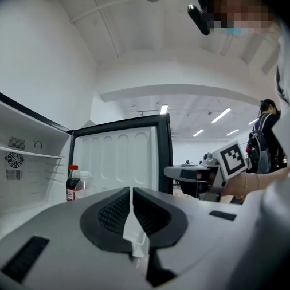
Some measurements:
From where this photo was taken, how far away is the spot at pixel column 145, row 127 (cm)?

23.4 centimeters

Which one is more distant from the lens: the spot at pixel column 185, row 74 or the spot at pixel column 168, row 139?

The spot at pixel column 185, row 74

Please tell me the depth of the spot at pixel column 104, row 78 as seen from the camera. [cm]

123.2 centimeters

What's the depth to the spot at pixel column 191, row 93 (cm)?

126.7 centimeters

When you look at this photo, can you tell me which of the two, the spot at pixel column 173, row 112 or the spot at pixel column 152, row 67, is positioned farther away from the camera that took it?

The spot at pixel column 173, row 112

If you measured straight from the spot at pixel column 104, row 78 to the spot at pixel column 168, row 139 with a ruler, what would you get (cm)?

174.8 centimeters

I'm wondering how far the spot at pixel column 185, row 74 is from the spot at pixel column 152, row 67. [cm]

55.1 centimeters

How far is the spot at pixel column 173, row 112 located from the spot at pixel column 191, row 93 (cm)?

251.8 centimeters

